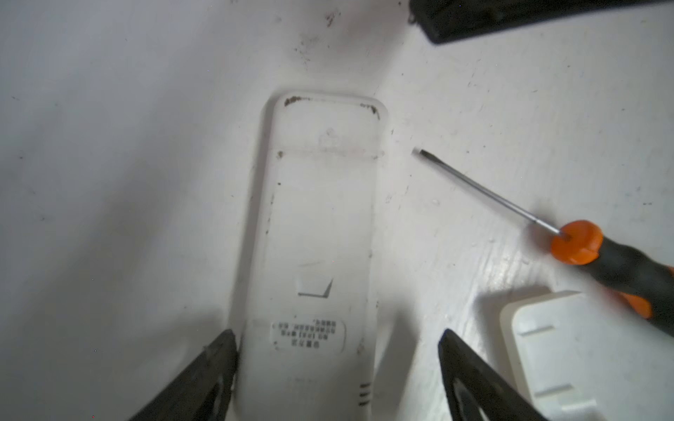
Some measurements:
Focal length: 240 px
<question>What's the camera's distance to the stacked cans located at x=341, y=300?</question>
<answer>not in the image</answer>
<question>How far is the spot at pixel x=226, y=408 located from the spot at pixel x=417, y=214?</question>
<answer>10.8 cm</answer>
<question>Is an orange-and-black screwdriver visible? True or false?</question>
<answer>true</answer>
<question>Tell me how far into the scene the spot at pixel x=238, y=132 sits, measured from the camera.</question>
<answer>12.0 cm</answer>
